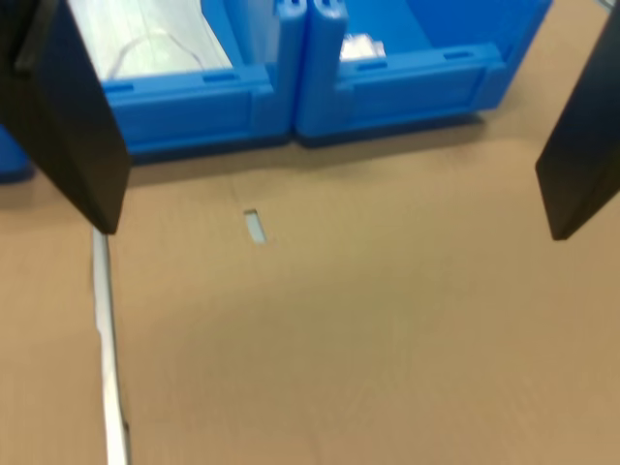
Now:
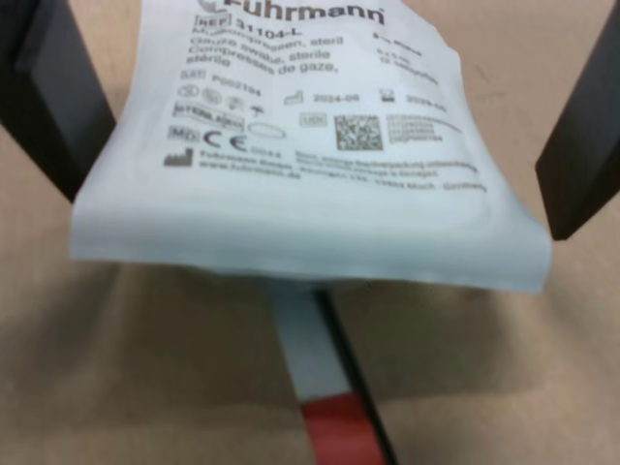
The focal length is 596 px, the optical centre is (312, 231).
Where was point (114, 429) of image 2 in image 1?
out of view
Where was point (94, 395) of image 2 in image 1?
out of view
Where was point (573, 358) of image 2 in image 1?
out of view
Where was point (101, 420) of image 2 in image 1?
out of view
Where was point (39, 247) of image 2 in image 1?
out of view
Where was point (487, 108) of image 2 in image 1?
out of view
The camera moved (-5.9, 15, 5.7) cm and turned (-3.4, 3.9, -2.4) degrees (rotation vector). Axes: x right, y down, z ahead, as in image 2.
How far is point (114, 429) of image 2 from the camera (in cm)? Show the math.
Same point in image 1: out of view, so can't triangulate
Depth by eye ≈ 9.7 cm
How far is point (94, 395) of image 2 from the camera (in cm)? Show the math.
Same point in image 1: out of view, so can't triangulate
Depth by eye ≈ 10.0 cm
